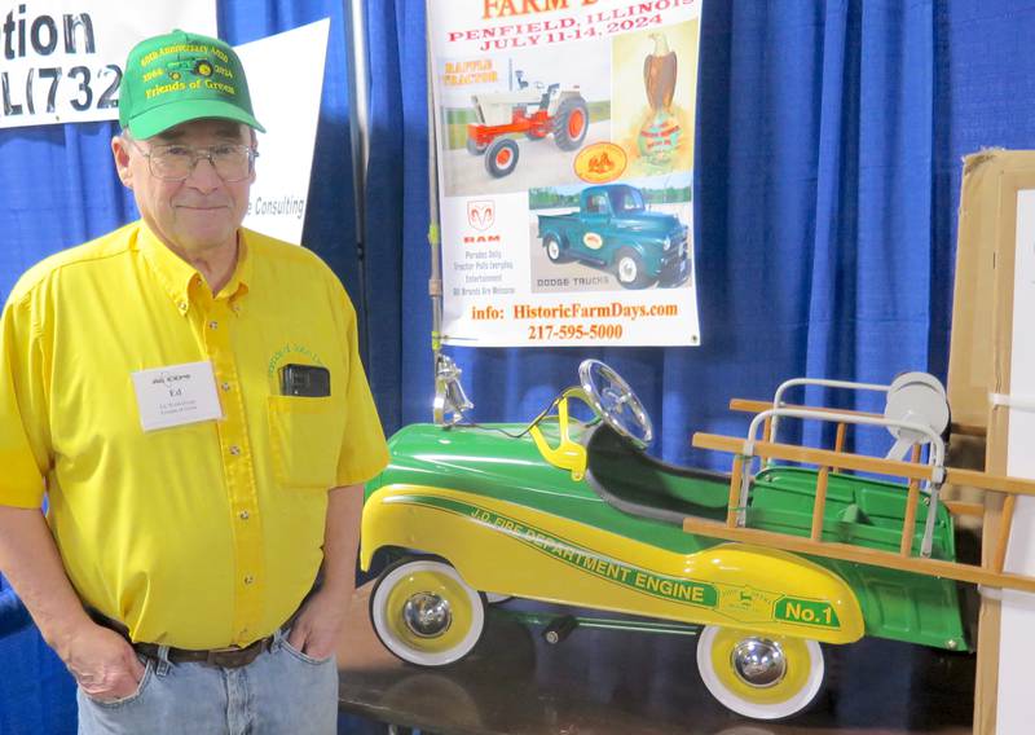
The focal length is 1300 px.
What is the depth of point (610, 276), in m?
2.476
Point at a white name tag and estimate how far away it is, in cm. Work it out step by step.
Position in the image: (176, 395)
Edge pixels: (137, 400), (215, 391)
Size in the image = sqrt((215 - 137)^2 + (400 - 391)^2) = 79 px
Actual size ≈ 9.9 cm
Depth = focal length * actual size / size in the image = 1300 * 9.9 / 79 = 162.9 cm
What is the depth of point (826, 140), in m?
2.266
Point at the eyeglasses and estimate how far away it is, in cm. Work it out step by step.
Position in the image: (190, 157)
Edge pixels: (133, 146), (254, 162)
Size in the image = sqrt((254 - 133)^2 + (162 - 146)^2) = 122 px
Actual size ≈ 15.5 cm
Depth = focal length * actual size / size in the image = 1300 * 15.5 / 122 = 165.2 cm
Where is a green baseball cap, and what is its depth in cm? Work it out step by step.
Position in the image: (183, 84)
Edge pixels: (119, 88), (247, 80)
Size in the image = sqrt((247 - 119)^2 + (88 - 80)^2) = 128 px
Actual size ≈ 16.4 cm
Depth = focal length * actual size / size in the image = 1300 * 16.4 / 128 = 166.6 cm
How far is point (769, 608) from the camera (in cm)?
181.6
